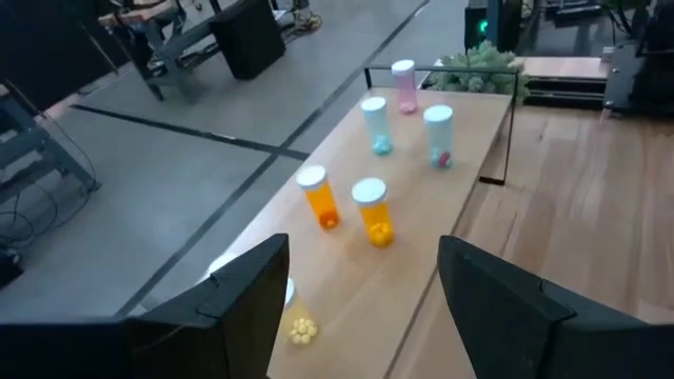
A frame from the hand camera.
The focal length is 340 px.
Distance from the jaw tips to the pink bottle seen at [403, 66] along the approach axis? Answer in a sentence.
In the gripper's forward direction, the gap from the tips to the pink bottle seen at [403, 66] measures 13.1 inches.
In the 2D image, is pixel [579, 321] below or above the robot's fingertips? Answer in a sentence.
Pixel [579, 321] appears below the robot's fingertips in the 2D image.
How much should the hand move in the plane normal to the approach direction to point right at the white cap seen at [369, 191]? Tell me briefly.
Go 0.5 inches right and 1.4 inches down.
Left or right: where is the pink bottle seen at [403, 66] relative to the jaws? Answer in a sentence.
Compared with the jaws, the pink bottle seen at [403, 66] is off to the right.
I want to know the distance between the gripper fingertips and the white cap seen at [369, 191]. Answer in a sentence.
From the fingertips, the distance to the white cap seen at [369, 191] comes to 6.2 inches.
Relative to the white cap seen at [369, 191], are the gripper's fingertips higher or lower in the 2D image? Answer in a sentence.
The gripper's fingertips are lower in the 2D image.
